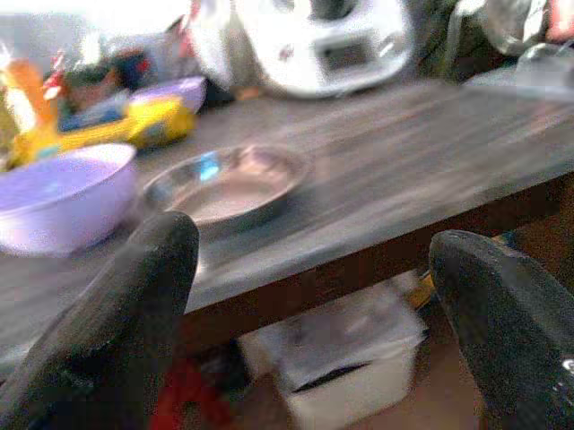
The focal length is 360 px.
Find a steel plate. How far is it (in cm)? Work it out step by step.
Position in the image: (230, 187)
Edge pixels: (140, 199), (303, 179)
Size in the image = sqrt((303 - 140)**2 + (199 - 179)**2) = 164 px
Actual size ~ 15.2 cm
Depth = focal length * actual size / size in the image = 360 * 15.2 / 164 = 33.4 cm
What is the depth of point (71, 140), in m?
0.491
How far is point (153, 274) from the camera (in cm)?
7.2
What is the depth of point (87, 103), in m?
0.650
